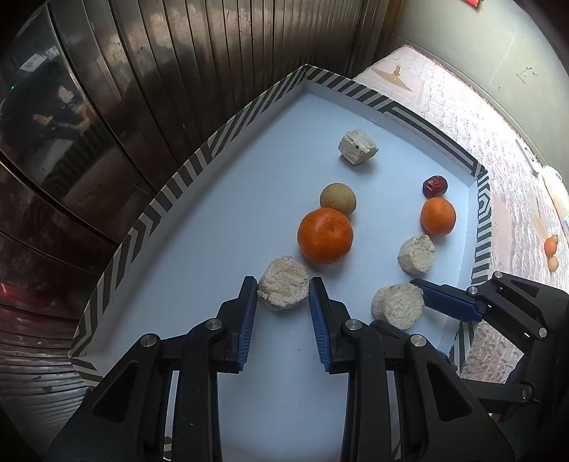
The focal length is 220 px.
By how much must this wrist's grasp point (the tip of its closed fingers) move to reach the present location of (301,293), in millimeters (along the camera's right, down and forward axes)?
(11, 0, -11)

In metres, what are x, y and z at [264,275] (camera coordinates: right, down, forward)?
(-0.009, 0.024, 0.121)

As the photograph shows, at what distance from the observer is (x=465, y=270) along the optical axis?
0.136 m

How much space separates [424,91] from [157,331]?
0.459m

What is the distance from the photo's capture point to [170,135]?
0.195 metres

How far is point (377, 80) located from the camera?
0.786 feet

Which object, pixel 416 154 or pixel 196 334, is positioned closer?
pixel 196 334

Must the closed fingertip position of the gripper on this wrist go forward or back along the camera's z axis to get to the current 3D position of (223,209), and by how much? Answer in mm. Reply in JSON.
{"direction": "forward", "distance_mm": 23}

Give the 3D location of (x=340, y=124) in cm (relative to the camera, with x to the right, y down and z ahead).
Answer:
(5.8, -10.6, 19.1)

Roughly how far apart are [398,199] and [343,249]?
8.2 centimetres

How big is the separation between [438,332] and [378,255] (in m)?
0.084

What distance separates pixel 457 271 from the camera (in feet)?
0.467

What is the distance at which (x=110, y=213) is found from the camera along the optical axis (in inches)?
6.50

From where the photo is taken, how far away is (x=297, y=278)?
0.122 metres

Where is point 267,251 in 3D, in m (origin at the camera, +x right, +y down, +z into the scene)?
(-0.009, 0.013, 0.144)

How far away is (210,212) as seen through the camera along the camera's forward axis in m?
0.152

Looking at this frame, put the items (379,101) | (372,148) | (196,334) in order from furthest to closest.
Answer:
(379,101) > (372,148) > (196,334)

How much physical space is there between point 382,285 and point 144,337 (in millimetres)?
143

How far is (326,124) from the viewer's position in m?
0.189

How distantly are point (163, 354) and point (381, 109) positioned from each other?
25.0cm

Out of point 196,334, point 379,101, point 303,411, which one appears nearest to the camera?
point 196,334

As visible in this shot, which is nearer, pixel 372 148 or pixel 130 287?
pixel 130 287

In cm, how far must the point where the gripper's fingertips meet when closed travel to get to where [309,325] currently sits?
3.0

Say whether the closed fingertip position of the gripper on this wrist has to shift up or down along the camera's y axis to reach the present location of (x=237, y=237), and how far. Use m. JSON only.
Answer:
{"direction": "up", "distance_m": 0.031}

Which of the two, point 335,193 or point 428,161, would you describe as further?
point 428,161

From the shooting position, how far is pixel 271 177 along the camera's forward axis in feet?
0.539

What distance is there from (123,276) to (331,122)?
8.53 inches
